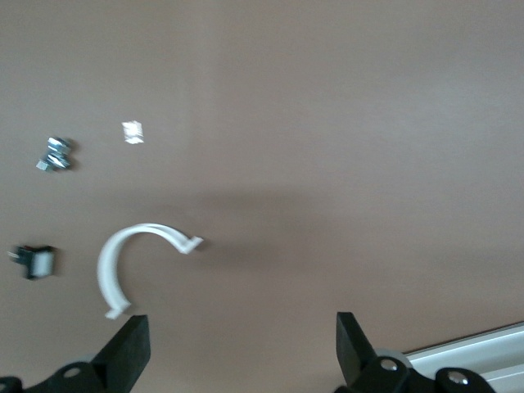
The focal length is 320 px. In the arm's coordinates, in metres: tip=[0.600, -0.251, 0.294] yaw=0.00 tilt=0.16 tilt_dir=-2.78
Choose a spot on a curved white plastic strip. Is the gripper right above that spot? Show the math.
Curved white plastic strip: at (108, 280)
Where the gripper would land: (289, 212)
Offset right in the picture ~ -0.288 m
Offset up in the picture ~ -0.110 m
Picture right, in the arm's axes = (cos(yaw), sin(yaw)) = (cos(0.00), sin(0.00)) = (1.000, 0.000)
Picture up, in the arm's axes = (-sin(yaw), cos(yaw)) = (0.000, 1.000)
Move = offset right * picture right + offset up * picture up = -0.288 * (1.000, 0.000) + (-0.110) * (0.000, 1.000) = (-0.288, -0.110) m
Goal = tip + move = (0.600, -0.251) + (-0.288, -0.110) = (0.312, -0.361) m
Distance to move = sqrt((-0.288)**2 + (-0.110)**2) = 0.308 m
Lined up (within 0.02 m)? 0.308 >= 0.02, so no
